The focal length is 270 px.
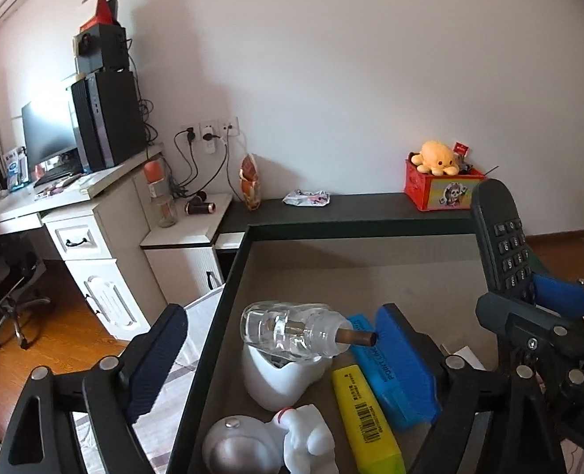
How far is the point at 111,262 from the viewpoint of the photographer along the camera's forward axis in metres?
0.760

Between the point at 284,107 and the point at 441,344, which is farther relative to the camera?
the point at 284,107

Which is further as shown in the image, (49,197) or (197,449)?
(49,197)

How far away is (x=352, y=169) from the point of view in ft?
3.769

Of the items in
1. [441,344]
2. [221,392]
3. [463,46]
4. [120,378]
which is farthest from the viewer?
[463,46]

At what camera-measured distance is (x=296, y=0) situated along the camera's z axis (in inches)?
30.56

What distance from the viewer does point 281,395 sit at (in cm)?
13.5

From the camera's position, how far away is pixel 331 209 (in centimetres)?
108.2

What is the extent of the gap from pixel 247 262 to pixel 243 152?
96.8 cm

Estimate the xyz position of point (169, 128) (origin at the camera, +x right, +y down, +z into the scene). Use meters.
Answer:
(-0.537, -0.481, 1.049)

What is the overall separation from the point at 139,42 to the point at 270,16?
1.927 ft

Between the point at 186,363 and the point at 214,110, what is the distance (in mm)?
1067

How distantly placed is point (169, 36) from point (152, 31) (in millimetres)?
99

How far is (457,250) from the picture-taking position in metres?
0.257

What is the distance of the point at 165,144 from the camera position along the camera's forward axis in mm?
1075

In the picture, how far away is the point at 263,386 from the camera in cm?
13.8

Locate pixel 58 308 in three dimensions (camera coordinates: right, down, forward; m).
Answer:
(-1.392, 0.444, 1.144)

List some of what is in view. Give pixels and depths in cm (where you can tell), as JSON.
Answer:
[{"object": "clear glass bottle", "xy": [286, 330]}, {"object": "dark-rimmed shallow cardboard tray", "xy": [215, 322], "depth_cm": 15.9}]
